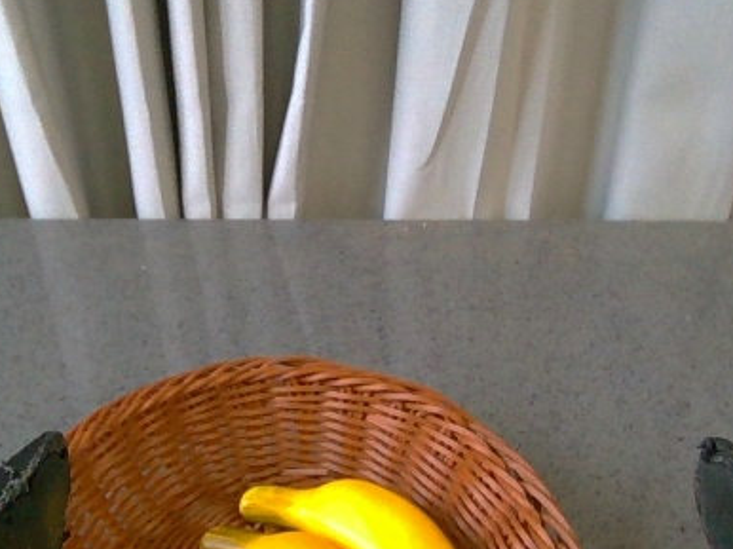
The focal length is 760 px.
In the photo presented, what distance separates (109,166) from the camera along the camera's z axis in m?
0.64

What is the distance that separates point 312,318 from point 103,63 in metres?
0.27

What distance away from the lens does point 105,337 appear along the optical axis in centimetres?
49.8

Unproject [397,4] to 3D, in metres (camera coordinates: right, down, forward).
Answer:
(0.022, -0.197, 0.558)

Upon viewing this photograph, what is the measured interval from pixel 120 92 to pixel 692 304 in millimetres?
450

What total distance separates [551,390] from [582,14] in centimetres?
28.2

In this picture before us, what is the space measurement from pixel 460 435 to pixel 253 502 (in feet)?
0.32

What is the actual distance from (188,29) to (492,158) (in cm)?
25.5

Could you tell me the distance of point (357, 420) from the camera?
14.56 inches

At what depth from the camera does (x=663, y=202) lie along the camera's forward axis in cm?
63.8

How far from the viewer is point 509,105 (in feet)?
1.93

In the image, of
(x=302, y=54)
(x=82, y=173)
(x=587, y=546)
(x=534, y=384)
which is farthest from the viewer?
(x=82, y=173)

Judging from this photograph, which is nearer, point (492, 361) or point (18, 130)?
point (492, 361)

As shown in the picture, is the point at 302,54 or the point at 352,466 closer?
the point at 352,466

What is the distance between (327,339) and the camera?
0.50 meters

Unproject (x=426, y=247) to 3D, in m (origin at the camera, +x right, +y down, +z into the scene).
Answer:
(0.047, -0.021, 0.609)

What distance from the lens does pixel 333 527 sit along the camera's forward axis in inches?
12.57

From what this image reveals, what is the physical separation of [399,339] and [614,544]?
188 mm

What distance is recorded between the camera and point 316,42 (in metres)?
0.54

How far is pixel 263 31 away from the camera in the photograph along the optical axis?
552mm

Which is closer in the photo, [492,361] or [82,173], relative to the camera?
[492,361]

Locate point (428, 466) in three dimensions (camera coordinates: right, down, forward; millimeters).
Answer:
(29, 90, 354)

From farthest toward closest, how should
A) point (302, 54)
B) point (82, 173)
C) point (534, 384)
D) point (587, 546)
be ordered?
point (82, 173), point (302, 54), point (534, 384), point (587, 546)
